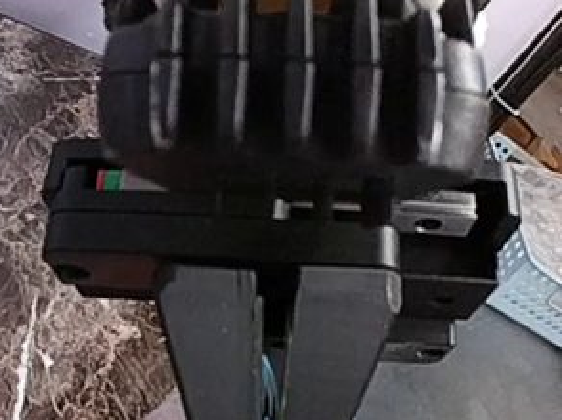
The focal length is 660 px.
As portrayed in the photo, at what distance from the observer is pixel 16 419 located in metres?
0.323

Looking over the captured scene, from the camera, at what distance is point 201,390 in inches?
4.64

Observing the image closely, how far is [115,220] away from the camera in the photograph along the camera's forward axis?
0.411 ft

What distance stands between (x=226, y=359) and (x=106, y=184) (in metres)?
0.044

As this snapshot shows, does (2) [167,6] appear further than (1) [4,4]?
No

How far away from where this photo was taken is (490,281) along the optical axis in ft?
0.467

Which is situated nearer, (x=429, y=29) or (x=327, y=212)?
(x=429, y=29)

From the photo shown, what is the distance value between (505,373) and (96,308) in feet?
1.415

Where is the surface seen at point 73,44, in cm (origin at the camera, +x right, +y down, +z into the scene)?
(-20.0, -16.7, 61.3)

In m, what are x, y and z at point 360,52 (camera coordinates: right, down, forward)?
(0.006, -0.013, 0.052)

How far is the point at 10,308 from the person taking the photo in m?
0.371

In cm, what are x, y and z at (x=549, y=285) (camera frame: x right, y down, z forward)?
(29.3, 7.5, 67.2)

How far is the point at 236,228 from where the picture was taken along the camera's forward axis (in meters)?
0.124

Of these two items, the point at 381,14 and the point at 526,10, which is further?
the point at 526,10

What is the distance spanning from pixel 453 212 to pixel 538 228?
0.656m

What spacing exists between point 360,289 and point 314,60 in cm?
7.3

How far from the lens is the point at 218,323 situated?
4.71 inches

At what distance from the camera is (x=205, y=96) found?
0.053m

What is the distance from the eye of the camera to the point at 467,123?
0.054 m

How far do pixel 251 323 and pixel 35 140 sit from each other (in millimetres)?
419

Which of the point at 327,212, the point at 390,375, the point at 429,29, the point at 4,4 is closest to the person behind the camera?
the point at 429,29

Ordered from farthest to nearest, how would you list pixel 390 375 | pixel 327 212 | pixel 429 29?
pixel 390 375
pixel 327 212
pixel 429 29

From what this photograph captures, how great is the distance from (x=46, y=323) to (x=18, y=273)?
4.0 cm
